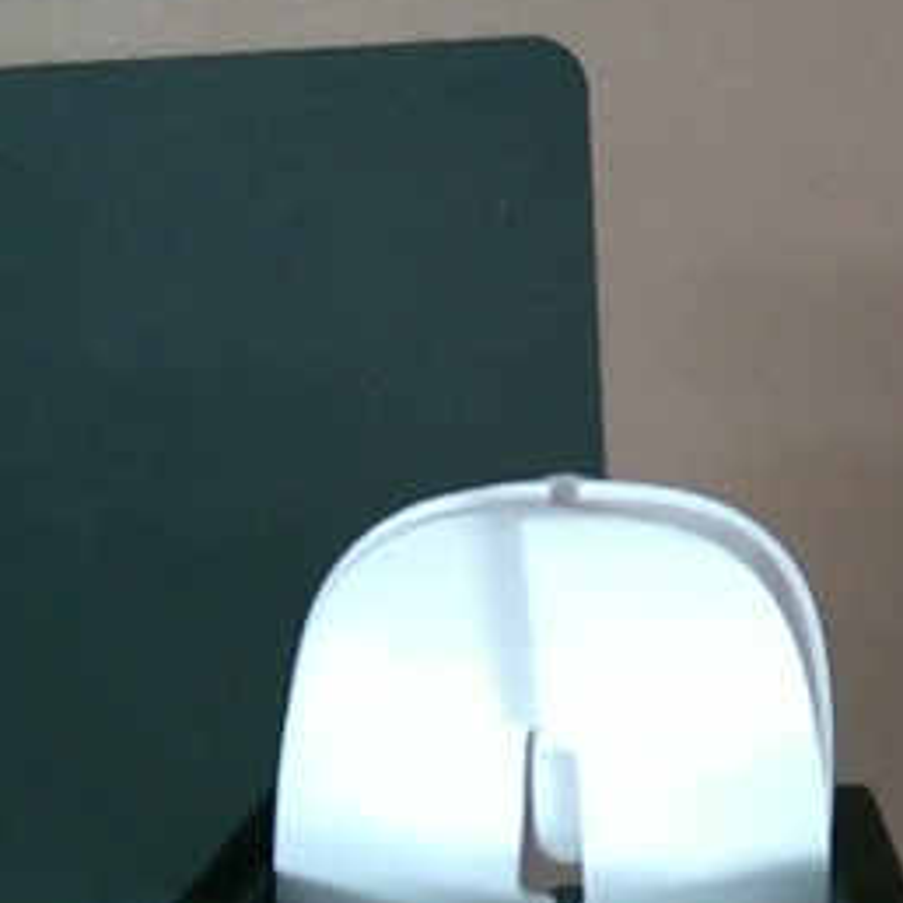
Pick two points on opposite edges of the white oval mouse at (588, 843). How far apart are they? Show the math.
Physical span ≈ 5.6 cm
Endpoints: (278, 843), (827, 843)
Span in pixels = 827 − 278 = 549 px
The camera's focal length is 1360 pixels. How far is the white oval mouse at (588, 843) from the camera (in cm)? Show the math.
Distance = focal length × physical span ÷ span in pixels = 1360 × 5.6 ÷ 549 = 13.9 cm
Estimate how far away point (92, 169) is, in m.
0.271
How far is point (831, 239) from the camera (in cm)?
26.7
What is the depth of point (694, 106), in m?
0.266
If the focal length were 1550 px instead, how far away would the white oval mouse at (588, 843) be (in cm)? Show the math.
Distance = focal length × physical span ÷ span in pixels = 1550 × 5.6 ÷ 549 = 15.8 cm
